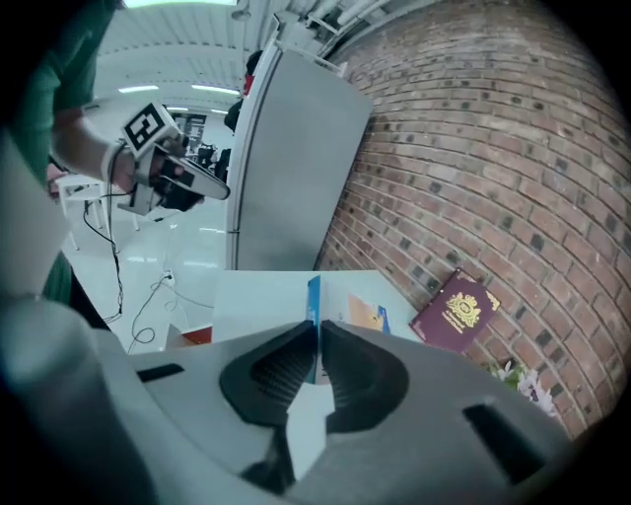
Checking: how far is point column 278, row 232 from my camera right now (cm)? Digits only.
75.1
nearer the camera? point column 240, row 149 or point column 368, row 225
point column 240, row 149
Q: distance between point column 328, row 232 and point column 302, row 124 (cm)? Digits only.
63.9
